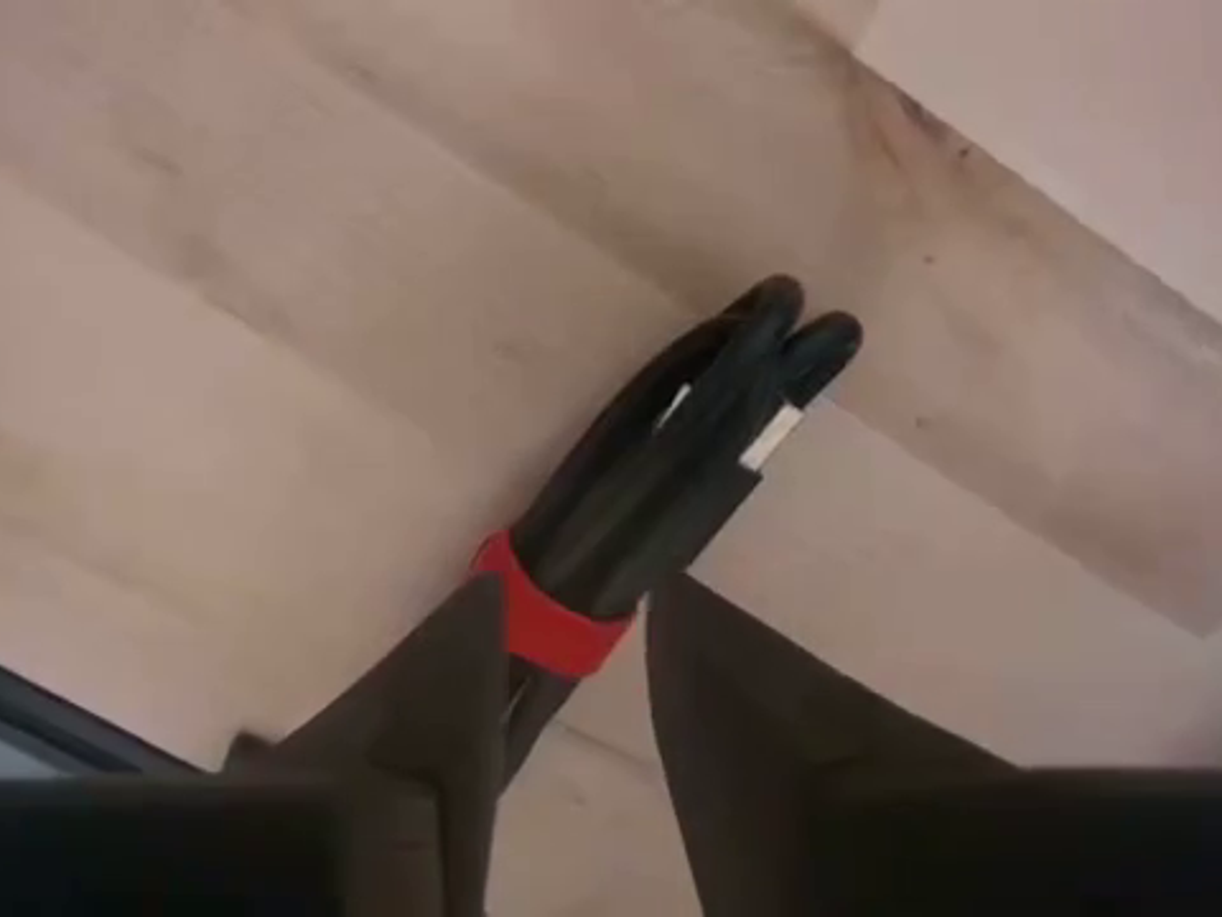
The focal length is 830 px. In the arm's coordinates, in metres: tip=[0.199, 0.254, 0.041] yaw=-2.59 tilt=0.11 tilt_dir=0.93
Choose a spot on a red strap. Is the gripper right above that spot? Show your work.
Red strap: at (563, 640)
Where the gripper would land: (587, 506)
Gap right in the picture ≈ -0.002 m
Gap up in the picture ≈ -0.023 m
Picture right, in the arm's axes = (cos(yaw), sin(yaw)) = (cos(-2.59), sin(-2.59)) = (-0.852, -0.524)
Picture up, in the arm's axes = (-sin(yaw), cos(yaw)) = (0.524, -0.852)
Move = gap right × picture right + gap up × picture up = -0.002 × (-0.852, -0.524) + (-0.023) × (0.524, -0.852) = (-0.010, 0.021) m
Target = tip + move = (0.199, 0.254) + (-0.010, 0.021) = (0.189, 0.275) m
Distance to move = √((-0.010)² + 0.021²) = 0.023 m
Lined up (within 0.02 m)? 0.023 ≥ 0.02, so no
